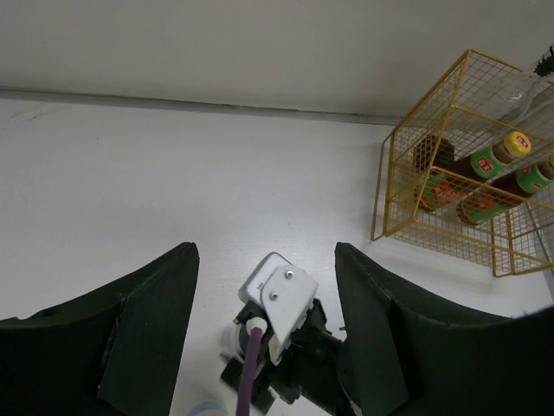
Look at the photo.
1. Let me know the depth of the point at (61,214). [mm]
480
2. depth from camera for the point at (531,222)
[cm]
71.1
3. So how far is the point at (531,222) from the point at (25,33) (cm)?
95.0
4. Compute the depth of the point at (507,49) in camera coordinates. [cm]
57.7
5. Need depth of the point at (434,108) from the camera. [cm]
64.0
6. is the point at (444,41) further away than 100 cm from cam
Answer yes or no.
No.
